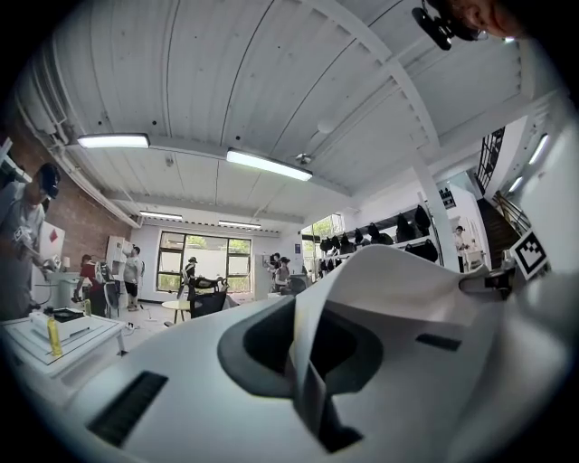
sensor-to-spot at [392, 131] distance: 1.39 m.
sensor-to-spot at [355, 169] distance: 2.22 m.
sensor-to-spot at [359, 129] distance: 1.45 m.
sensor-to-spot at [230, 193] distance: 2.75 m.
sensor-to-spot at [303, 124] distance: 1.42 m.
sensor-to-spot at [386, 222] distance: 1.83 m.
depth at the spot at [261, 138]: 1.58 m.
